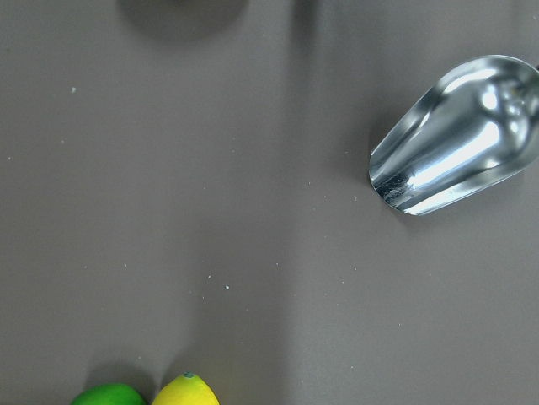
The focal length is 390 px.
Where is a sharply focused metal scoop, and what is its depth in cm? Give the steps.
Pixel: (468, 135)
Edge pixels: (435, 84), (483, 188)
Size in pixels = sqrt((483 - 435)^2 + (188 - 84)^2) = 115 px
Actual size ≈ 9.4 cm
Depth = focal length * actual size / size in pixels = 390 * 9.4 / 115 = 31.9 cm
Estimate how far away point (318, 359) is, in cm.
35.4
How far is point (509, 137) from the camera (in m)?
0.316
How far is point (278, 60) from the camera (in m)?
0.367
